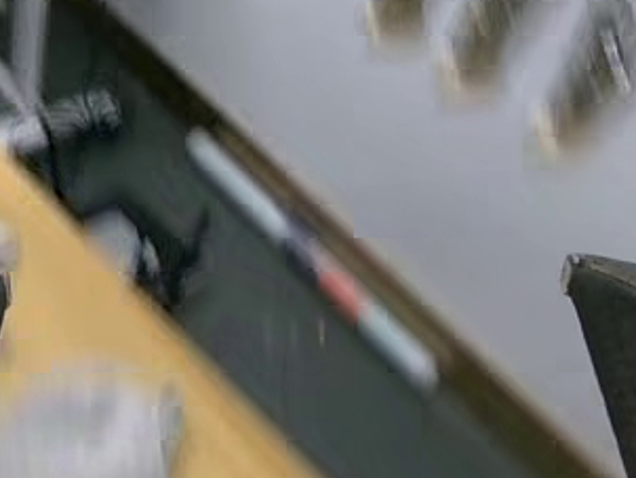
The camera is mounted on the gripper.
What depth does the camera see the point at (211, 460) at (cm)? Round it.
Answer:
33
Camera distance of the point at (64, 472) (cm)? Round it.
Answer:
30
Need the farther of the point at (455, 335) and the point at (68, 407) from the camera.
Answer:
point at (455, 335)
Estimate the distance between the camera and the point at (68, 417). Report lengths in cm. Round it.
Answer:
32
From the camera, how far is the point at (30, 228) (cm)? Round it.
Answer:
40
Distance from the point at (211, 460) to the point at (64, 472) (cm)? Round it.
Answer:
6
